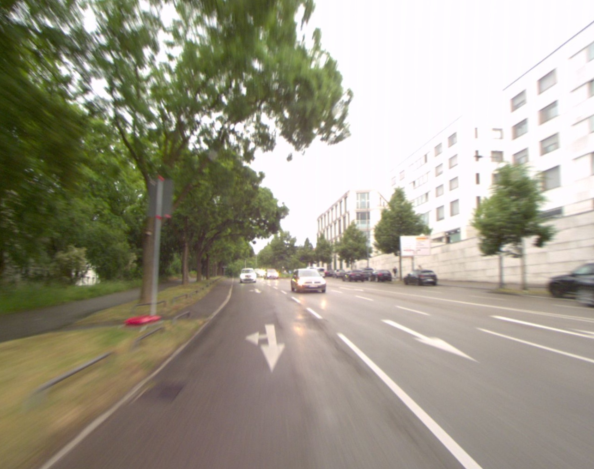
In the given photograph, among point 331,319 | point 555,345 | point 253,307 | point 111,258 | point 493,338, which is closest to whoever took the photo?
point 555,345

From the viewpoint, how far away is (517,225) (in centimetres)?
2534

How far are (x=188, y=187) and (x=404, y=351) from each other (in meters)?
10.6

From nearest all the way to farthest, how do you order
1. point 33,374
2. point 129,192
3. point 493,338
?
point 33,374
point 493,338
point 129,192

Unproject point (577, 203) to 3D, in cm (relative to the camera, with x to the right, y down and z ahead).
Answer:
(2315, -240, 3655)

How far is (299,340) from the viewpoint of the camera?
9638mm

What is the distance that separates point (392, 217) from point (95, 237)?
28.5m

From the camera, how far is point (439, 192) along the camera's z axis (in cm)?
6128

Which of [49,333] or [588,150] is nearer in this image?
[49,333]

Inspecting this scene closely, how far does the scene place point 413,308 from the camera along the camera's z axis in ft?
53.4

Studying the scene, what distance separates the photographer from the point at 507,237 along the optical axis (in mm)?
25541

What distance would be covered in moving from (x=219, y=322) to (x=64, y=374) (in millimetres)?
7214

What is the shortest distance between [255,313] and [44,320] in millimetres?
6678

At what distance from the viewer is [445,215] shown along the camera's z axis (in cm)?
5952

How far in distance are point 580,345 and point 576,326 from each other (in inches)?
138

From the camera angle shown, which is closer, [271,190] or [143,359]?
[143,359]

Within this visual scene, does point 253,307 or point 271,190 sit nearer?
point 253,307

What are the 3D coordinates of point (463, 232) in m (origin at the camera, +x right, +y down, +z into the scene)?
(20.58, -0.03, 53.97)

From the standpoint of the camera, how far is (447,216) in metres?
58.1

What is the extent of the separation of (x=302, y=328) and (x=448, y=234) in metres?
50.1

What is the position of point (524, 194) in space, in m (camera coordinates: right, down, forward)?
(13.23, -2.23, 25.76)

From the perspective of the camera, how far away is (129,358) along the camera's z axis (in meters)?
6.74

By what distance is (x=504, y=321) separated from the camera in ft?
40.3
